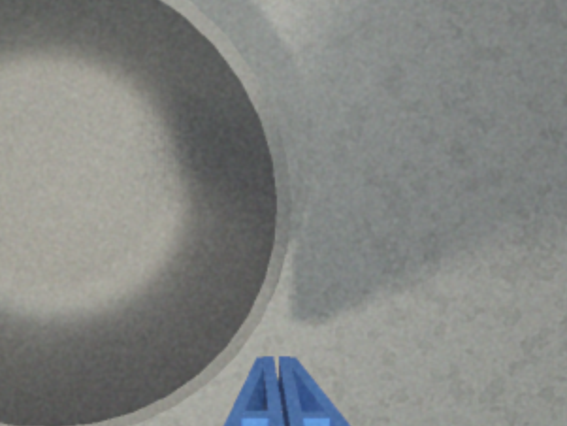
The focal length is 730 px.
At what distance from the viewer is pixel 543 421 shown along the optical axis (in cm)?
19.8

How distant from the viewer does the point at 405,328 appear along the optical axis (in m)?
0.187

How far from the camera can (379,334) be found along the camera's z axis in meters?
0.187

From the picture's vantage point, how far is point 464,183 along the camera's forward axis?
0.178m

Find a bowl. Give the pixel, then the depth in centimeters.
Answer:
(29,189), 16.5 centimeters

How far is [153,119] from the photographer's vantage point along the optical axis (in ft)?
0.536
